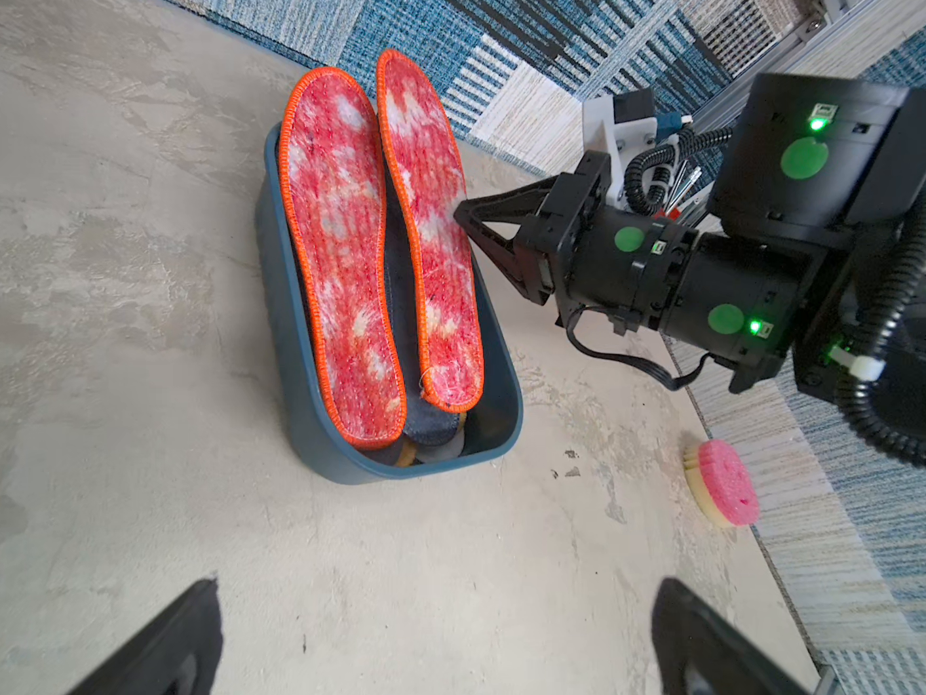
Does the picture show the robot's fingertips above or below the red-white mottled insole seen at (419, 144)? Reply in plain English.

The robot's fingertips appear below the red-white mottled insole seen at (419, 144) in the picture.

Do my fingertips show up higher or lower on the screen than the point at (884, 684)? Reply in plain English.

In the camera image, the fingertips appear higher than the point at (884, 684).

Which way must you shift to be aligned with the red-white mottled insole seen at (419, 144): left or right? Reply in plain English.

Left!

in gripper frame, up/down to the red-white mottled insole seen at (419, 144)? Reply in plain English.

Moving 6.8 cm up aligns it.

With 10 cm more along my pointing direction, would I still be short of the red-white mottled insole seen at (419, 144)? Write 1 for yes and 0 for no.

1

